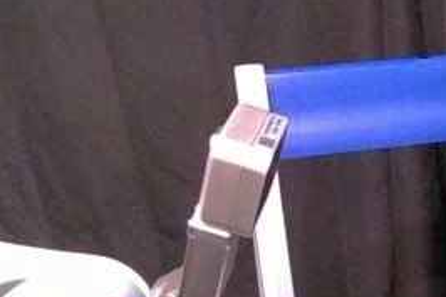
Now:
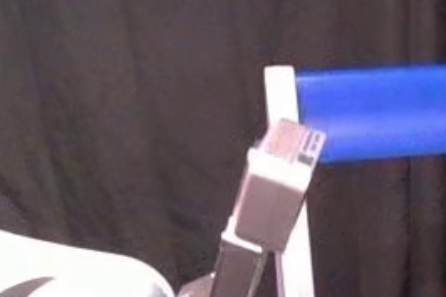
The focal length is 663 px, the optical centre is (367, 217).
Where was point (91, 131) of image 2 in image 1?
[71, 145]
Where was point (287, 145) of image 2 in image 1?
[248, 129]
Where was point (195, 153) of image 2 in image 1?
[176, 162]
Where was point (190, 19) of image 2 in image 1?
[166, 29]
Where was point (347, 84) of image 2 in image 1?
[318, 80]
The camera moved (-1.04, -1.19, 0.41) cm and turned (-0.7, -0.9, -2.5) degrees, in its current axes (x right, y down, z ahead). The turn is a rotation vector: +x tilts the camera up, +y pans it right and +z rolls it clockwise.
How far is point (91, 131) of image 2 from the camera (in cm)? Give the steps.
In image 1: (71, 145)
Lens distortion: small
With the camera's turn undone = (71, 145) rotated by (0.7, 0.9, 2.5) degrees = (87, 125)
Disparity in y = 125 - 131 = -6 px, too small to triangulate
Depth by eye ≈ 118.4 cm
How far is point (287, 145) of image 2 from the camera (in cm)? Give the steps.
In image 1: (248, 129)
Lens distortion: small
With the camera's turn undone = (248, 129) rotated by (0.7, 0.9, 2.5) degrees = (263, 116)
Disparity in y = 116 - 145 = -29 px
Pixels from centre = 116 - 217 = -101 px
Depth = (focal length × move down - pixels from centre × move ahead) / disparity = (663 × (-1.19) - (-101) × 0.41) / (-29) = (-788.97 - (-41.41)) / (-29) = -747.56 / (-29) = 25.8 cm
